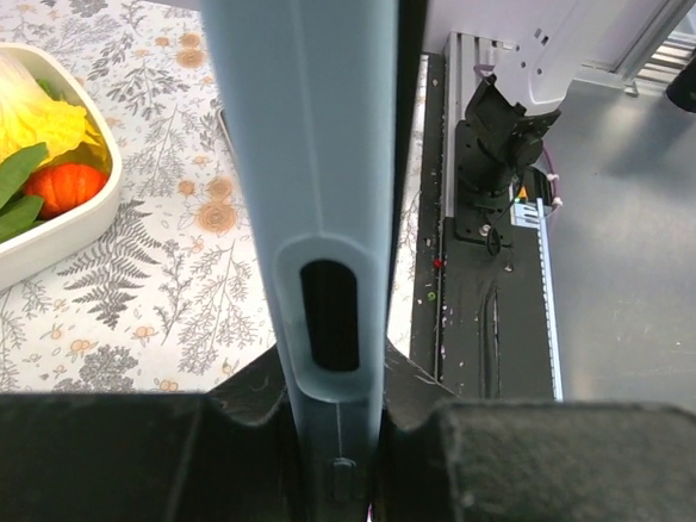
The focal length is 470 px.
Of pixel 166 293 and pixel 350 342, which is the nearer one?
pixel 350 342

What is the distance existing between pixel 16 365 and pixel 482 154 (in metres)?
0.536

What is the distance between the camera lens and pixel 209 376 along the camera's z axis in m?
0.443

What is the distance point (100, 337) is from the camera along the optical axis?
447 millimetres

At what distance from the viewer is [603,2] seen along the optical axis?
378 mm

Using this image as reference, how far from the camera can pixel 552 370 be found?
49.1cm

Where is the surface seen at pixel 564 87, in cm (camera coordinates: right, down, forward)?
(21.0, -16.8, 45.0)

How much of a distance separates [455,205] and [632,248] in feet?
0.762

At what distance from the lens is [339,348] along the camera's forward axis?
64 mm

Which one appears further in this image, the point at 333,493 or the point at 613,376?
the point at 613,376

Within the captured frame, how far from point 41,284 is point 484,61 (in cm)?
69.1

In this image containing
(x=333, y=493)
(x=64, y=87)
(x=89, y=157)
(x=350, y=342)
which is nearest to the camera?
(x=350, y=342)

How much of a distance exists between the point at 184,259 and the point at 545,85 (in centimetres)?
40.6

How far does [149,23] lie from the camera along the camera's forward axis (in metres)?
0.687

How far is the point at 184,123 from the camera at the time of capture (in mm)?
597

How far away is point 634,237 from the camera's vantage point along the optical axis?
597mm

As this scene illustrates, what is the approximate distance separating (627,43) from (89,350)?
87.0 centimetres

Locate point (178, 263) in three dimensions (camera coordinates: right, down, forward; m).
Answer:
(-0.183, 0.003, 0.497)

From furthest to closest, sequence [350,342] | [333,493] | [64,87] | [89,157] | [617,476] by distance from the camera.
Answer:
1. [64,87]
2. [89,157]
3. [333,493]
4. [350,342]
5. [617,476]

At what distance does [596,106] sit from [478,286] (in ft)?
1.332

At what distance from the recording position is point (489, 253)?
0.553m

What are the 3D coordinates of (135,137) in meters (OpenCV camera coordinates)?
(-0.267, -0.155, 0.575)

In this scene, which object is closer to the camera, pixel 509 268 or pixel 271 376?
pixel 271 376
